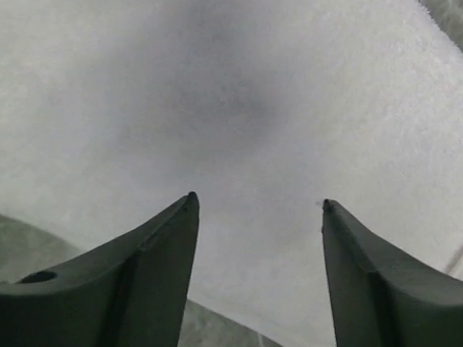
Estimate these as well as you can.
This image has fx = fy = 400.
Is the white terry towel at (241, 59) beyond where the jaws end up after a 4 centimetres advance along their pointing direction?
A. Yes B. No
A.
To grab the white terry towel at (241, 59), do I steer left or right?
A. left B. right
A.
